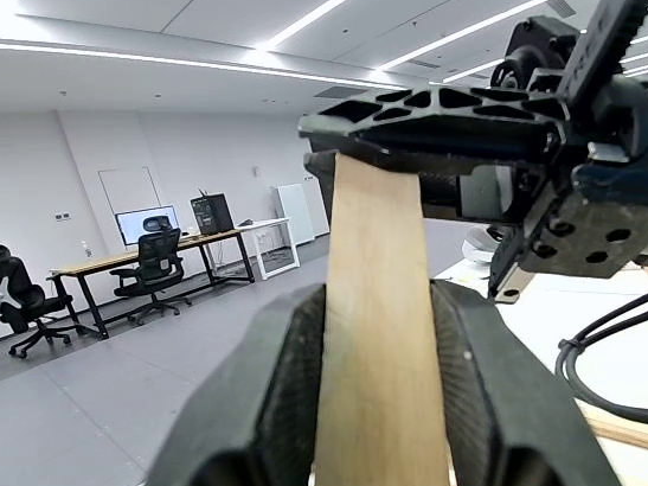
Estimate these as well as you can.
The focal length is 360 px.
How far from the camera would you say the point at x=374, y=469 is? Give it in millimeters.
69 mm

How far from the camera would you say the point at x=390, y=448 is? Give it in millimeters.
70 mm

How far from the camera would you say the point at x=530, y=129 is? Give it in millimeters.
115 mm

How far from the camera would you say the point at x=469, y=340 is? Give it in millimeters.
63 mm

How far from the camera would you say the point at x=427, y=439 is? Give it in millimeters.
70 mm

